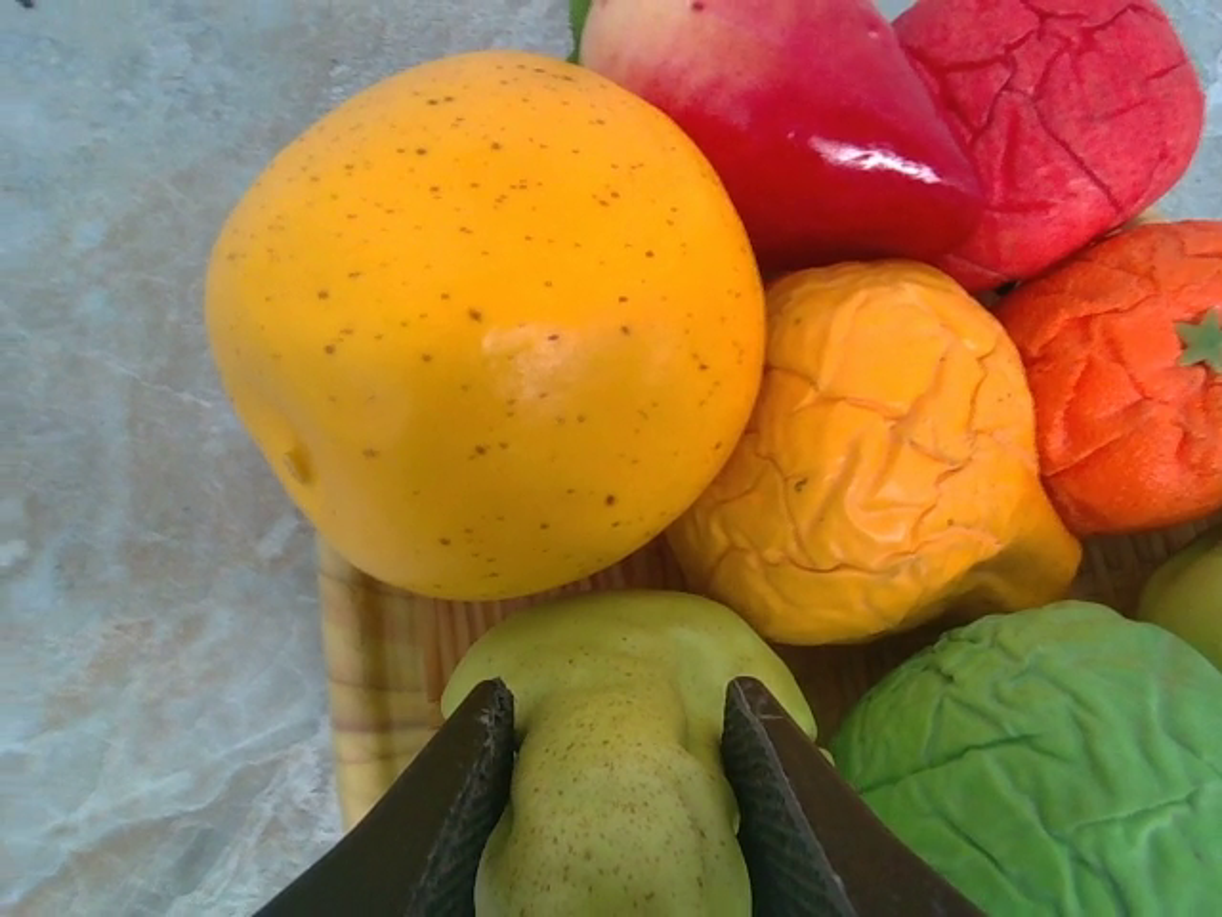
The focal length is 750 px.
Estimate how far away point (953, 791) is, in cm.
9.7
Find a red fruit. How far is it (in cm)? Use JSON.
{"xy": [764, 106], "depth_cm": 10.9}
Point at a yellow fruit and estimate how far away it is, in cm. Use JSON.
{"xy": [487, 316], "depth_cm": 8.1}
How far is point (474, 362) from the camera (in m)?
0.08
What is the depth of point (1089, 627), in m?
0.11
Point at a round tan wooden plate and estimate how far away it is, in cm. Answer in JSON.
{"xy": [382, 650], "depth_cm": 13.7}
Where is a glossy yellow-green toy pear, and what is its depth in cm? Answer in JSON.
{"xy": [611, 841], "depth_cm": 7.4}
